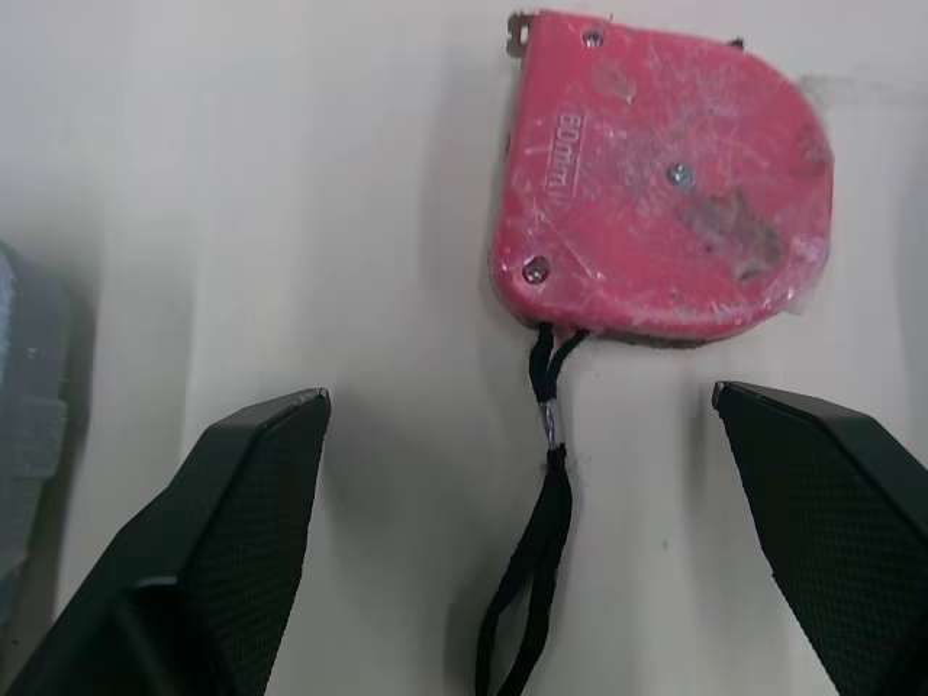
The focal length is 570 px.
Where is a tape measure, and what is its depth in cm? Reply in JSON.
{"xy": [666, 189], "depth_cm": 10.0}
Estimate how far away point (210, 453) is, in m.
0.068
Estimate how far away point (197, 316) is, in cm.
10.6
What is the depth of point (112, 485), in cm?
9.8
